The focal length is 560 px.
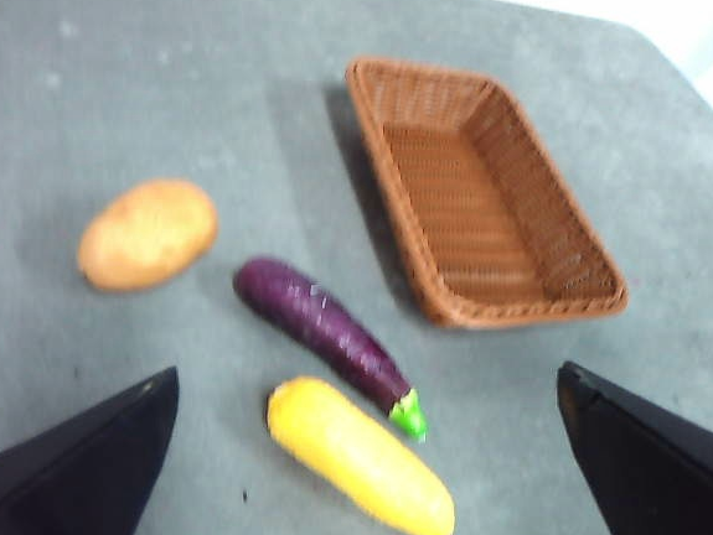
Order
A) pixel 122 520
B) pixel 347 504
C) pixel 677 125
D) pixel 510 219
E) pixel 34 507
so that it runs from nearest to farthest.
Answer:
pixel 34 507
pixel 122 520
pixel 347 504
pixel 510 219
pixel 677 125

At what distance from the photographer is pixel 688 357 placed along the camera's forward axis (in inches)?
21.29

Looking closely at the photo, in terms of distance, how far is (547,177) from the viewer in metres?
0.53

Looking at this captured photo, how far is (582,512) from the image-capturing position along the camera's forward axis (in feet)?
1.31

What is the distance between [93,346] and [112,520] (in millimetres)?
275

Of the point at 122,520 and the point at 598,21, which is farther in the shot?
the point at 598,21

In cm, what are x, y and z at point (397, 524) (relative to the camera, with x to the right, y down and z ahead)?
(2.4, 15.2, 33.3)

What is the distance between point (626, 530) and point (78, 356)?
1.067 feet

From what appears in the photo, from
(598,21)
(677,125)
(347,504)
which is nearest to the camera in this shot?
(347,504)

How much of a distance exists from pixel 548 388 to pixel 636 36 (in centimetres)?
81.3

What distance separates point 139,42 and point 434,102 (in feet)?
0.95

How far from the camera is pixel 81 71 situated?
0.48 metres

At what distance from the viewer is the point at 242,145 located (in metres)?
0.50

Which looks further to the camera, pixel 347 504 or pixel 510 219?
pixel 510 219

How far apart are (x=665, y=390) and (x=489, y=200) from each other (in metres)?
0.24

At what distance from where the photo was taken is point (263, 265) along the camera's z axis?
0.39m

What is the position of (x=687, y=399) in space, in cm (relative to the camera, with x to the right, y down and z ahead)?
(30.0, 12.0, 50.6)

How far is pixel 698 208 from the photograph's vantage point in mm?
715

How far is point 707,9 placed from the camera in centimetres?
103.2

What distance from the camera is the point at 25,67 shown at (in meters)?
0.47

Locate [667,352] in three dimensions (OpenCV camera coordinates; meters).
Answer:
(0.297, 0.081, 0.533)

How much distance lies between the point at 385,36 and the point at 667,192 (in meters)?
0.41

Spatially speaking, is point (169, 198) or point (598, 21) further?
point (598, 21)
